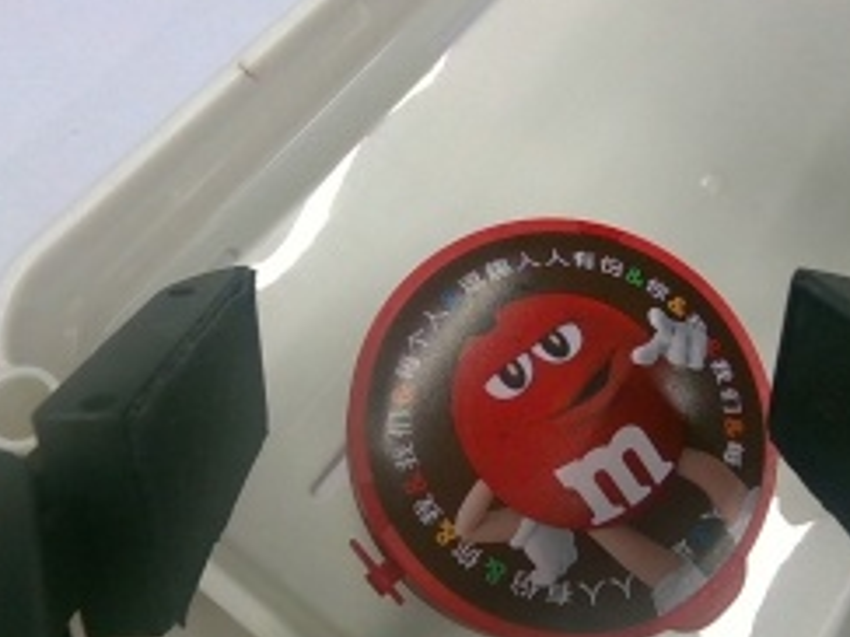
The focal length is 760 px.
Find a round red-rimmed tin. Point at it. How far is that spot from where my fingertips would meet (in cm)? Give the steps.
Where the fingertips would meet: at (536, 353), depth: about 11.2 cm
Round red-rimmed tin: at (508, 320), depth: about 11.4 cm
Forward = object depth - fingertip depth = 11.4 - 11.2 = 0.2 cm
Right of the fingertips: about -0.4 cm
Down from the fingertips: about -0.5 cm
Straight-line distance = sqrt(forward^2 + right^2 + down^2) = sqrt(0.2^2 + (-0.4)^2 + (-0.5)^2) = 0.7 cm
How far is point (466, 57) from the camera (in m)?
0.222
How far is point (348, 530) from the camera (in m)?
0.177
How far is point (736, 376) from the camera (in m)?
0.117
